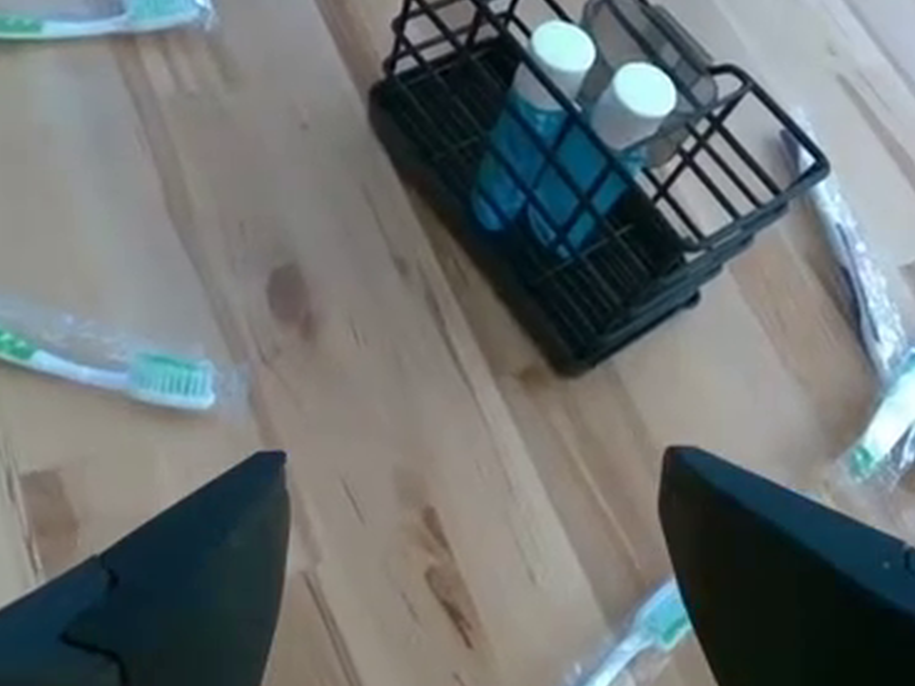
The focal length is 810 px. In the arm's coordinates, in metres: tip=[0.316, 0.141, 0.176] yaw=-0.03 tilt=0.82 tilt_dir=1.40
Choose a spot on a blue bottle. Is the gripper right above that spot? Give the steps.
Blue bottle: at (542, 148)
Where the gripper would land: (366, 626)
Offset right in the image ≈ 0.051 m
Offset up in the image ≈ 0.150 m
Image right, in the arm's axes = (cos(yaw), sin(yaw)) = (cos(-0.03), sin(-0.03)) = (1.000, -0.030)
Image up, in the arm's axes = (-sin(yaw), cos(yaw)) = (0.030, 1.000)
Move = offset right × image right + offset up × image up = 0.051 × (1.000, -0.030) + 0.150 × (0.030, 1.000) = (0.055, 0.148) m
Goal = tip + move = (0.316, 0.141) + (0.055, 0.148) = (0.371, 0.289) m
Length of the move = √(0.055² + 0.148²) = 0.158 m
Lined up (within 0.02 m)? 0.158 ≥ 0.02, so no
